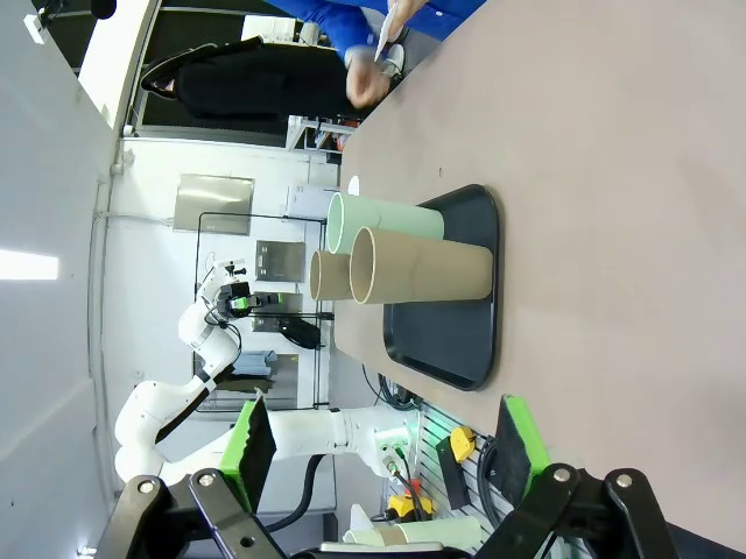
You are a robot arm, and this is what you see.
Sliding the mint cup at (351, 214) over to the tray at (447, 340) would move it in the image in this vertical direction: down.
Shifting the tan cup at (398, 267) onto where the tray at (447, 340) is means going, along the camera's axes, 78 mm right, 94 mm down and 162 mm forward.
